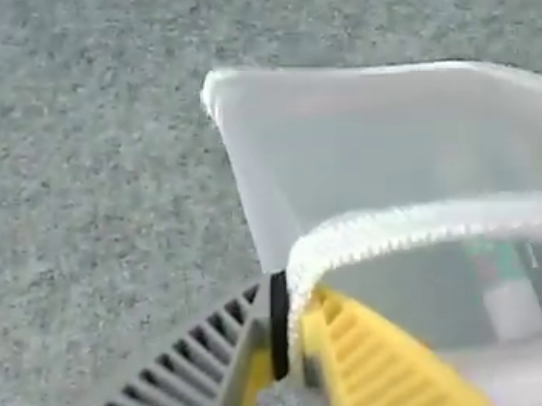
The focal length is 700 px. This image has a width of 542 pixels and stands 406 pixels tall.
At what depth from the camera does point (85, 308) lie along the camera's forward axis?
292 mm

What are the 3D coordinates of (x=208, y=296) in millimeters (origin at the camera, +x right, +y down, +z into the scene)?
(-25, 38, 288)

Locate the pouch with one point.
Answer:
[459, 156]

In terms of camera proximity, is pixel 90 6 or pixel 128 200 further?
pixel 90 6

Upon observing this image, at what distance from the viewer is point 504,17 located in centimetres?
32.3

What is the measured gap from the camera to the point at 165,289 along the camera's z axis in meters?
0.291

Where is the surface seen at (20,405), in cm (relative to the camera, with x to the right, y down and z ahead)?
(-9.6, 7.8, 28.0)

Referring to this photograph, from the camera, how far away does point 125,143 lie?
32.0 centimetres

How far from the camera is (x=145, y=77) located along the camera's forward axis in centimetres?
33.2

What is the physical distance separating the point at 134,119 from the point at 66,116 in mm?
32

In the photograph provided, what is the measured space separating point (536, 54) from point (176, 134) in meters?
0.169

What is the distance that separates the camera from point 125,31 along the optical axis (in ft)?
1.127

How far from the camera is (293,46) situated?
0.330 metres

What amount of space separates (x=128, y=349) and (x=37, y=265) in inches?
2.18

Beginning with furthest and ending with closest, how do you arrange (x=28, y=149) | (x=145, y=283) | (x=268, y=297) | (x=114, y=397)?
(x=28, y=149)
(x=145, y=283)
(x=268, y=297)
(x=114, y=397)

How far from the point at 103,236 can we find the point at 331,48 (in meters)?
0.134

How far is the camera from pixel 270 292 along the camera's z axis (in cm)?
12.7

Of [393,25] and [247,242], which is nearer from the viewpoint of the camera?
[247,242]
